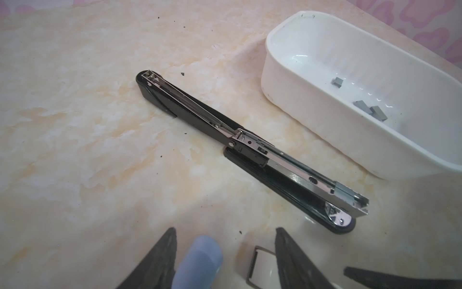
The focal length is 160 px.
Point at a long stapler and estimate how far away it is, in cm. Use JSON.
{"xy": [331, 203], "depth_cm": 15.4}
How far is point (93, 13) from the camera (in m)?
0.294
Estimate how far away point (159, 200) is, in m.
0.161
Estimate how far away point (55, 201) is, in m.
0.151
